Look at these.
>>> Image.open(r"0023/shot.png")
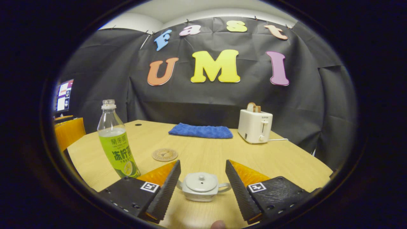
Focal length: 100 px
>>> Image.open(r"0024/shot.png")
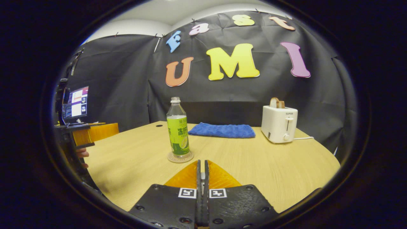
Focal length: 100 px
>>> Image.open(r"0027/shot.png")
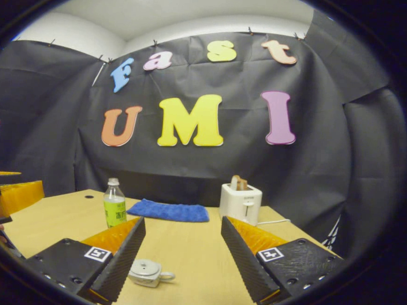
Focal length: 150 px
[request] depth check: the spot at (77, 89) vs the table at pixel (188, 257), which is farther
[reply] That would be the spot at (77, 89).
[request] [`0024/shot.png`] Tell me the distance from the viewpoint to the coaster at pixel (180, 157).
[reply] It's roughly 29.3 cm from the lens.
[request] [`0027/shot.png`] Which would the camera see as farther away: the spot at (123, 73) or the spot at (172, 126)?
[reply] The spot at (123, 73) is farther.
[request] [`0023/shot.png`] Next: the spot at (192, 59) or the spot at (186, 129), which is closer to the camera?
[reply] Pretty sure it's the spot at (186, 129).
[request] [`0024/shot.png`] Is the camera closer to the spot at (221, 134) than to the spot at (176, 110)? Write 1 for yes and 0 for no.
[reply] 0
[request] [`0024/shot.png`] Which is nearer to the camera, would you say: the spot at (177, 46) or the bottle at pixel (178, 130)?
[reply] The bottle at pixel (178, 130) is closer.
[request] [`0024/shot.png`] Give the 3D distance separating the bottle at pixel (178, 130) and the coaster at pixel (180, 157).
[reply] The distance is about 10.4 cm.
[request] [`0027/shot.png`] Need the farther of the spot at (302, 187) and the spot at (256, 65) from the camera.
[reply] The spot at (256, 65) is farther.
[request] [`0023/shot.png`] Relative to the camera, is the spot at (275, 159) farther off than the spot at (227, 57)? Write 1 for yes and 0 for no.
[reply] 0
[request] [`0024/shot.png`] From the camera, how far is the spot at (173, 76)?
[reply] I'd say 84.1 cm.
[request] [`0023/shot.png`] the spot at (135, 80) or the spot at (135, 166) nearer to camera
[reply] The spot at (135, 166) is nearer the lens.
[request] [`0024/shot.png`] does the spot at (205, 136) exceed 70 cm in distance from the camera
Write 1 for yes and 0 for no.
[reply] 0
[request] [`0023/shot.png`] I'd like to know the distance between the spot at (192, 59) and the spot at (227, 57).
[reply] Approximately 27.9 cm.
